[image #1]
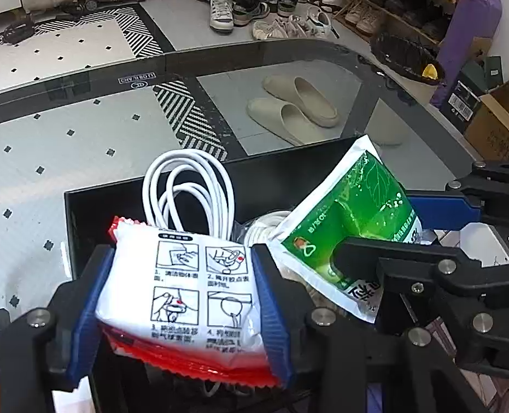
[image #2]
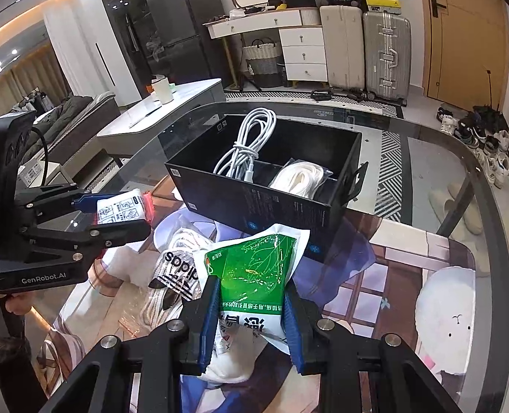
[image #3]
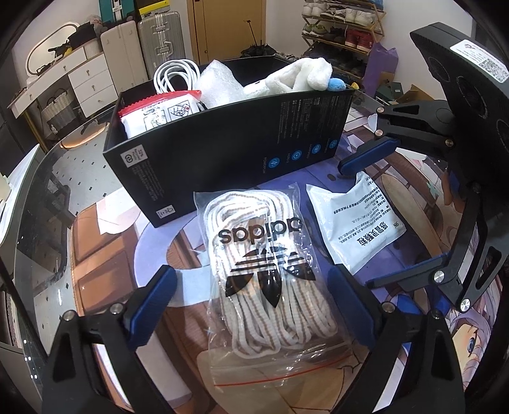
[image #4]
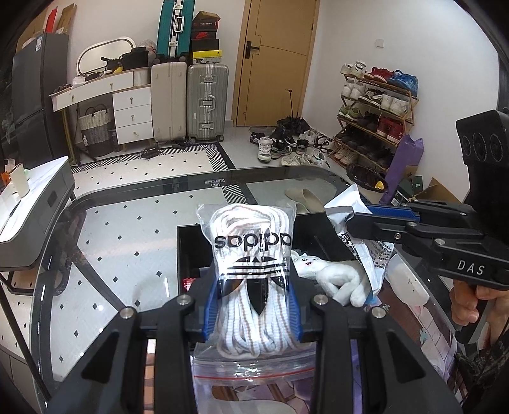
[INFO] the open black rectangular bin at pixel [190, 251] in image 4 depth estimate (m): 0.194
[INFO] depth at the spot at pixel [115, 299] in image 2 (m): 0.204
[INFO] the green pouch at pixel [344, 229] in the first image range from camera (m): 0.138
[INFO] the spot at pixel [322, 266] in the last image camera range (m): 0.168
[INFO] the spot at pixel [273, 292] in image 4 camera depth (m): 0.093
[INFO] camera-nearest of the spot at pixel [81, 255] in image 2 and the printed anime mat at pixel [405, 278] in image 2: spot at pixel [81, 255] in image 2
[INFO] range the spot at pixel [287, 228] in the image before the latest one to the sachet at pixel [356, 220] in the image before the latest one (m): 0.061
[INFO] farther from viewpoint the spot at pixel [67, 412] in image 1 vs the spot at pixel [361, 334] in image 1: spot at pixel [67, 412] in image 1
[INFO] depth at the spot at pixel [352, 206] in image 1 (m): 0.137
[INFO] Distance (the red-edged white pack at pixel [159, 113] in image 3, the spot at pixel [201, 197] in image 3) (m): 0.064
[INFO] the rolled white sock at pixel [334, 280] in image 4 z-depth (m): 0.150
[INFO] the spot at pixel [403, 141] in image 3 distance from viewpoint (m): 0.101
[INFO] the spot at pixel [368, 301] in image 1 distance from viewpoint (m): 0.148
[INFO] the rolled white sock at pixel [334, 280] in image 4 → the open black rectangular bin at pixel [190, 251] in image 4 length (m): 0.143
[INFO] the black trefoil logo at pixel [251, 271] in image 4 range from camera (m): 0.096
